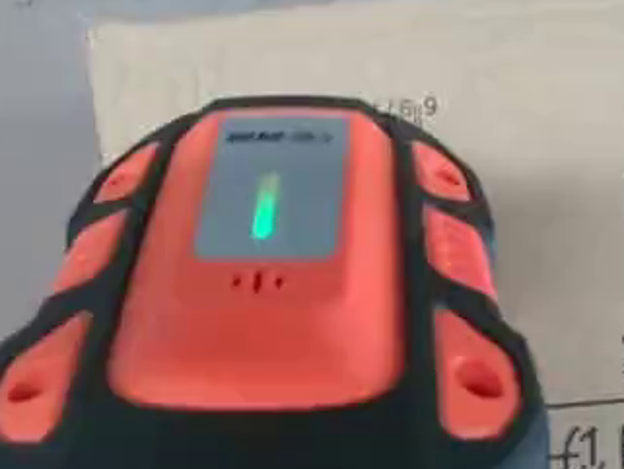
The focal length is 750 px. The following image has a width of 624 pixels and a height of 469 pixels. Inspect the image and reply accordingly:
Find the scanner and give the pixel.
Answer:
[265, 415]

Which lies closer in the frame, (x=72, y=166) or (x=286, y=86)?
(x=286, y=86)

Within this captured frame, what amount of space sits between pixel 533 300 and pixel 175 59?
0.106 metres

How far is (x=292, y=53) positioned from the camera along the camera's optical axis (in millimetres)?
182

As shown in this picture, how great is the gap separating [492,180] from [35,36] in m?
0.314

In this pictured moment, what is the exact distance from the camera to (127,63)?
18.5cm

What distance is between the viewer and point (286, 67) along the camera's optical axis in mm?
183

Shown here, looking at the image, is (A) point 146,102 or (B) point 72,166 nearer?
(A) point 146,102

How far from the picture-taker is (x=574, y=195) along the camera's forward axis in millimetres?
183

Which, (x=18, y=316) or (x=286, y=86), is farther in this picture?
(x=18, y=316)

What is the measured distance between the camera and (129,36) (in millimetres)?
184

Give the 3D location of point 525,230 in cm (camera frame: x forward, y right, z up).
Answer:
(18.5, 5.3, 0.1)

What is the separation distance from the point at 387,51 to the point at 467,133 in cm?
2.7

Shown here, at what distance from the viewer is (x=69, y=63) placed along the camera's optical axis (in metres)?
0.417

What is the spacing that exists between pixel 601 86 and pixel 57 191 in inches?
12.92

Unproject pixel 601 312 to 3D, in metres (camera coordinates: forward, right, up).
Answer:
(0.188, 0.074, -0.020)

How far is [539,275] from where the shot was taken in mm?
187

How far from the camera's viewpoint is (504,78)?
0.180 meters
